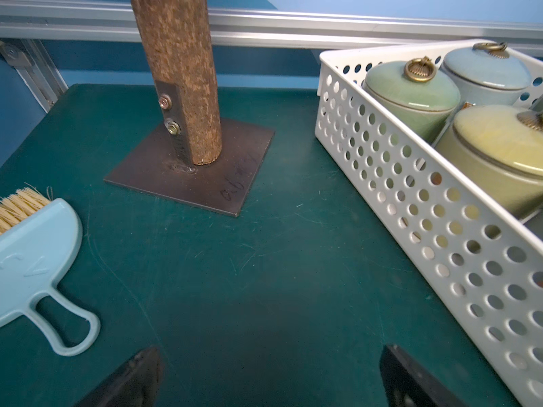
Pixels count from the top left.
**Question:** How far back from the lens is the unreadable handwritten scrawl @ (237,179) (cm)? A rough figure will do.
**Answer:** 23 centimetres

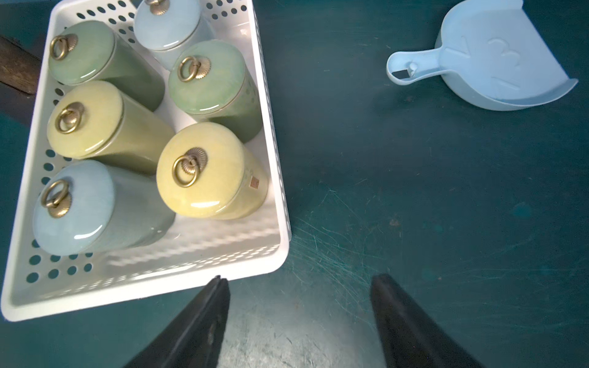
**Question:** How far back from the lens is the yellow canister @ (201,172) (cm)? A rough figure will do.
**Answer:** 18 centimetres

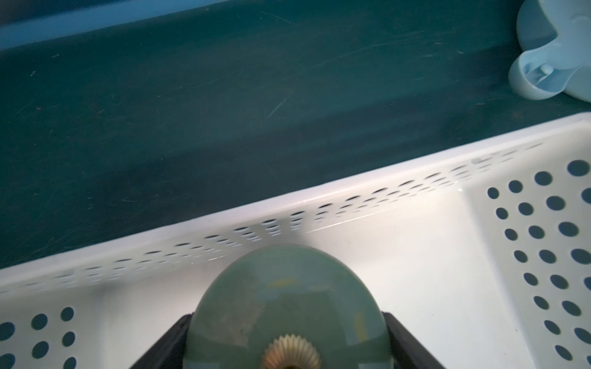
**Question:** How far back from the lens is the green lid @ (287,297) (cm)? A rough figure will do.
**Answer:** 7 centimetres

